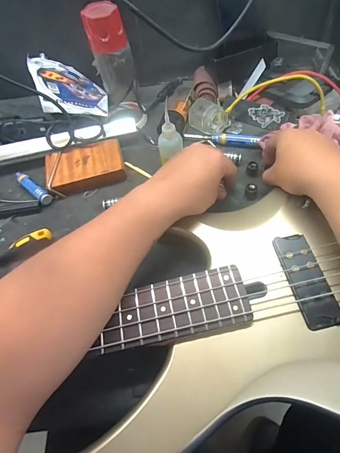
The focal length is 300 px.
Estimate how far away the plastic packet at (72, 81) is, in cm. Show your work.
Endpoints: (27, 56), (107, 116)
Real size ≈ 18.5 cm
Size in pixels = √((107 - 27)² + (116 - 56)²) = 100 px
Depth = focal length × real size / size in pixels = 300 × 18.5 / 100 = 55.5 cm
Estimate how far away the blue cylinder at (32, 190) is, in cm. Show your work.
Endpoints: (16, 172), (50, 203)
Real size ≈ 7.3 cm
Size in pixels = √((50 - 16)² + (203 - 172)²) = 46 px
Depth = focal length × real size / size in pixels = 300 × 7.3 / 46 = 47.6 cm
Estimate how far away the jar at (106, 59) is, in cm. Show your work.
Endpoints: (96, 1), (127, 101)
Real size ≈ 19.1 cm
Size in pixels = √((127 - 96)² + (101 - 1)²) = 105 px
Depth = focal length × real size / size in pixels = 300 × 19.1 / 105 = 54.6 cm
